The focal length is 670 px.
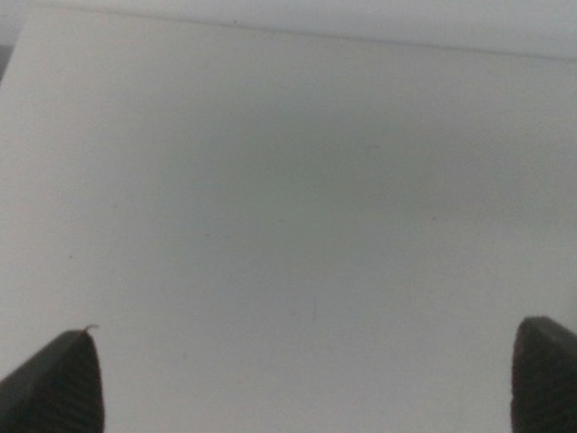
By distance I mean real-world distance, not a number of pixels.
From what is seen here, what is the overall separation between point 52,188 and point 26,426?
414 mm

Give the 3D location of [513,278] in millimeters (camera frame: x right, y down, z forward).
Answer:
(157, 43, 475)

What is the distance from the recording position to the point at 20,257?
1.470 feet

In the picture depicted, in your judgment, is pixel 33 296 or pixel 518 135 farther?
pixel 518 135

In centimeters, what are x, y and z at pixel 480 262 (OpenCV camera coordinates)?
(13.6, 3.2, 47.9)

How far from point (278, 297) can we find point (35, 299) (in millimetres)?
156

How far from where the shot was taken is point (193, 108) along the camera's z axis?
0.532 metres

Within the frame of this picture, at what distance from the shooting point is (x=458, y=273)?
1.549 feet

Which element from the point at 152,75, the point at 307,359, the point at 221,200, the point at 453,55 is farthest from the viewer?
the point at 453,55

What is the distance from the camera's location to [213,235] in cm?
47.1

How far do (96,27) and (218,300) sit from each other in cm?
27.4

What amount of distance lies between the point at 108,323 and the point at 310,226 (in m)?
0.153

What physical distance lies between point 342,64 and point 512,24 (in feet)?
0.469

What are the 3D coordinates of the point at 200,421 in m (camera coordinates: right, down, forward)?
(-0.052, 0.121, 0.402)

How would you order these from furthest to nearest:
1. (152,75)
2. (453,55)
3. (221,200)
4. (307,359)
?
(453,55) > (152,75) > (221,200) > (307,359)

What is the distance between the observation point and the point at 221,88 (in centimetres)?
54.5

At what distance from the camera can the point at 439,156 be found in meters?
0.529

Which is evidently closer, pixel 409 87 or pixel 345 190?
pixel 345 190

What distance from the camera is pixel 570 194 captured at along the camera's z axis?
0.521m

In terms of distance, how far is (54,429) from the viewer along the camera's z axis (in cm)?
9.8

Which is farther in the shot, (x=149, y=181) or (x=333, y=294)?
(x=149, y=181)

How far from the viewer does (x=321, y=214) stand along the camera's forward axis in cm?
48.8

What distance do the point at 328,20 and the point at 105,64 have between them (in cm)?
18.8
